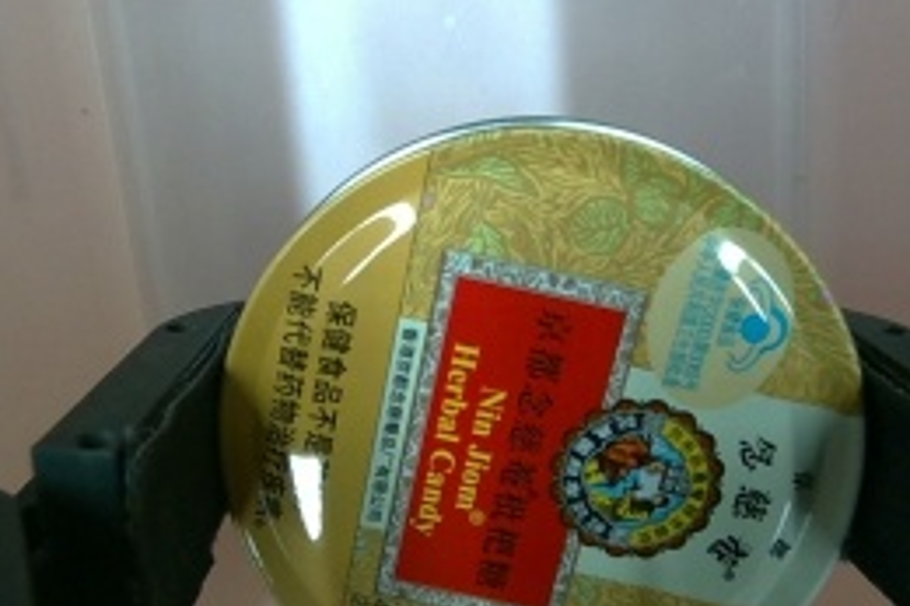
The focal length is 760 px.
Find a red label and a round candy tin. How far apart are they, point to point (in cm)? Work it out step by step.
Red label: pixel (530, 348), depth ~ 6.9 cm
Round candy tin: pixel (544, 422), depth ~ 7.1 cm
Difference across the image ~ 0.7 cm
Depth difference = 7.1 - 6.9 = 0.2 cm
Total distance = sqrt(difference across the image**2 + depth difference**2) = sqrt(0.7**2 + 0.2**2) = 0.7 cm
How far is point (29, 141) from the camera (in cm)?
15.9
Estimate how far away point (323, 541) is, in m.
0.075
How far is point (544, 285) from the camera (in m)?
0.068
